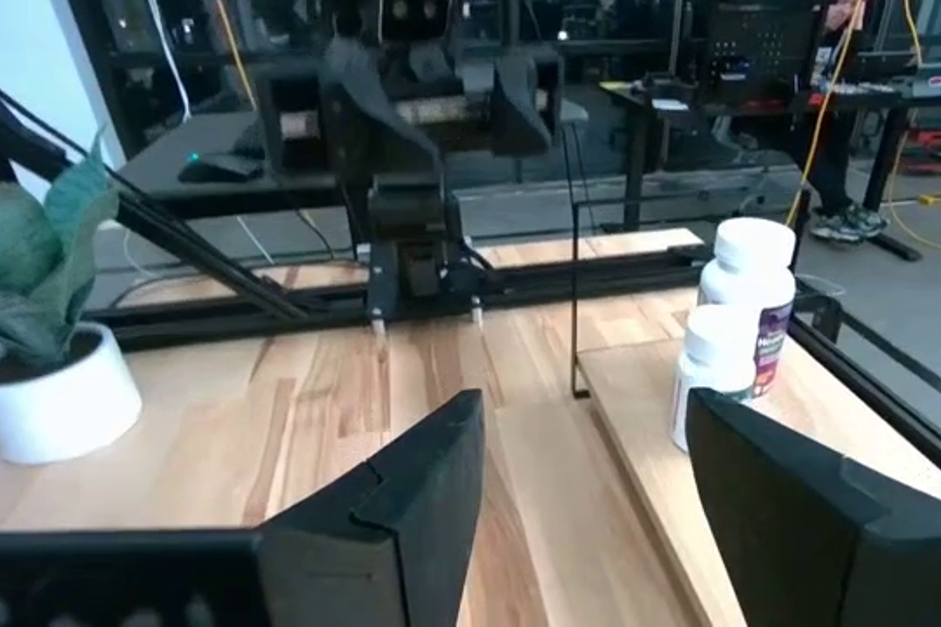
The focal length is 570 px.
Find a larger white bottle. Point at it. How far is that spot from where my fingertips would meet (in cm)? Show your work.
Where the fingertips would meet: at (595, 411), depth ≈ 10.9 cm
Larger white bottle: at (748, 279), depth ≈ 37.6 cm
Ahead = object depth − fingertip depth = 37.6 − 10.9 = 26.7 cm
Right of the fingertips ≈ 12.8 cm
Down from the fingertips ≈ -4.3 cm
Distance = √(ahead² + right² + down²) = √(26.7² + 12.8² + (-4.3)²) = 29.9 cm
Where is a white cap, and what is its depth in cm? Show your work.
Pixel: (757, 242)
Opposite edges: (715, 242), (795, 242)
Size in pixels = 795 − 715 = 80 px
Real size ≈ 5.3 cm
Distance = focal length × real size ÷ size in pixels = 570 × 5.3 ÷ 80 = 37.8 cm
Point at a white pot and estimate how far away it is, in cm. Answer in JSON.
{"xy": [51, 417], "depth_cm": 41.6}
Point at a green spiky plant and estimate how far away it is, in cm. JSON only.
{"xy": [32, 235], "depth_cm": 38.3}
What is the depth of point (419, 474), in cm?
7.0
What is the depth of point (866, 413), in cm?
42.0
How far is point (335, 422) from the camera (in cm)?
47.8
